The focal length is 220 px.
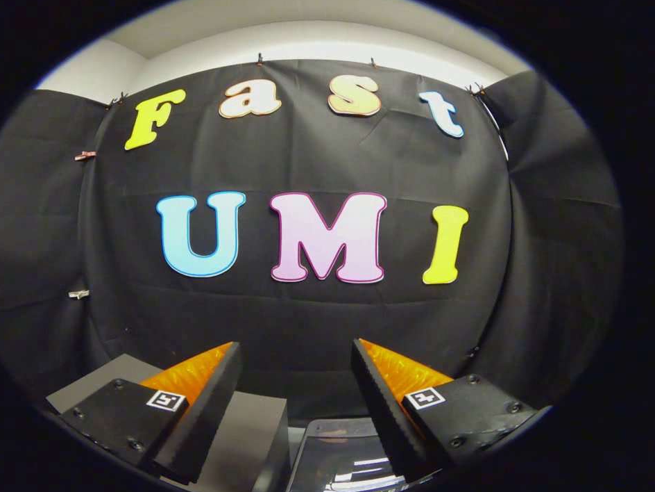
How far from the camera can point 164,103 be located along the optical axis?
22.02 inches

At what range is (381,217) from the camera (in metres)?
0.700

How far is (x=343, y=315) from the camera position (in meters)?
0.708

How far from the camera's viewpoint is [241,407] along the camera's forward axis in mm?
251

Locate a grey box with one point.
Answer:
(254, 429)

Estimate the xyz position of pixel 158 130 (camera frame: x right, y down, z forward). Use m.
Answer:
(-0.653, -0.547, 0.576)

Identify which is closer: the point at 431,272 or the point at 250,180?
the point at 250,180

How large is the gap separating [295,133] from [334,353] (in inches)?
34.74

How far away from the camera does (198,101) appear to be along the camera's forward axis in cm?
58.8

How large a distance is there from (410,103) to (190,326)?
132.7 cm

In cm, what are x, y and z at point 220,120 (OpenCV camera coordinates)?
(-36.6, -52.5, 61.2)

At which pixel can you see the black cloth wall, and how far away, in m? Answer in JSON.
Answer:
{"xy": [293, 308], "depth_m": 0.689}

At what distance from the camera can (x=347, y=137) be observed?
0.671 m

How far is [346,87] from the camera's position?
654 mm

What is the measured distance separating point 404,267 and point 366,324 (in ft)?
0.847

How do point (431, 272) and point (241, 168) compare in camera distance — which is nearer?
point (241, 168)

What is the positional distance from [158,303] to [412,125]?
1244 millimetres

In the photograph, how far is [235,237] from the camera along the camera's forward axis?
652 mm
